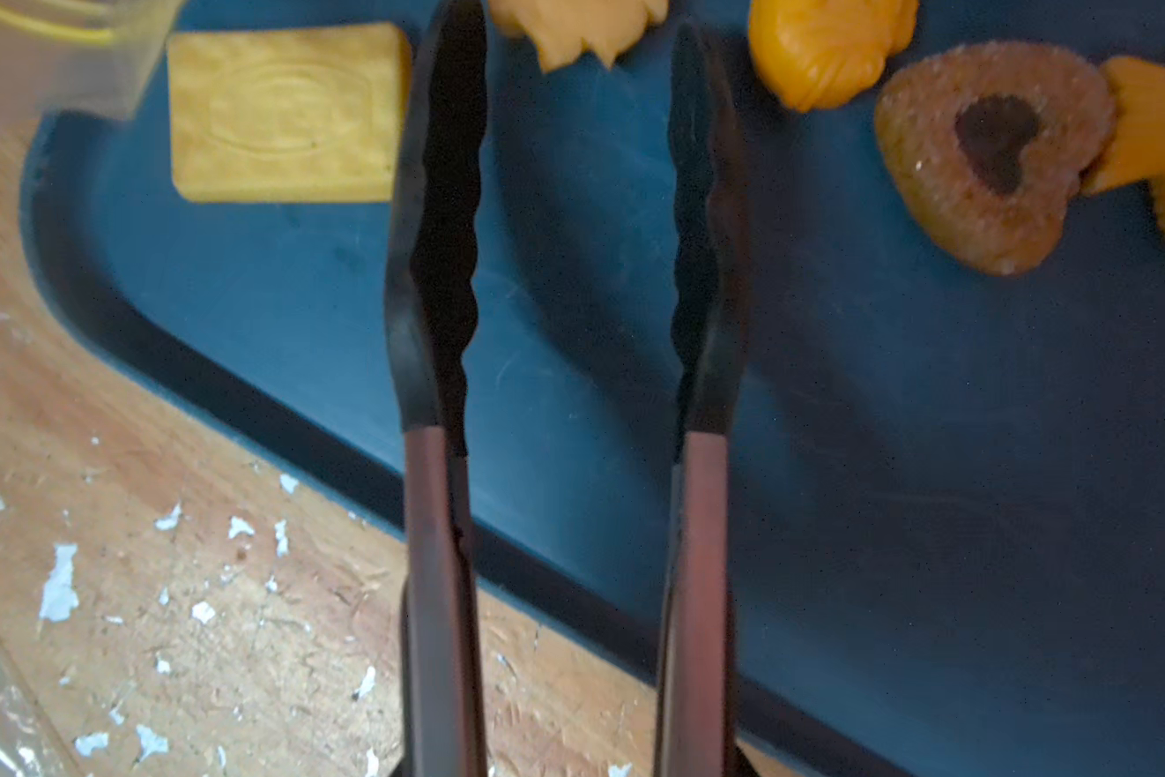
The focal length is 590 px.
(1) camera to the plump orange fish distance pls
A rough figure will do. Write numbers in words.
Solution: Thirteen centimetres
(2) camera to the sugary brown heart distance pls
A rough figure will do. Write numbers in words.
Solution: Fourteen centimetres
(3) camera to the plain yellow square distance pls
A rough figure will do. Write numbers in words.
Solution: Fourteen centimetres
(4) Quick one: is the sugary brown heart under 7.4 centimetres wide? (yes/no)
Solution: Yes
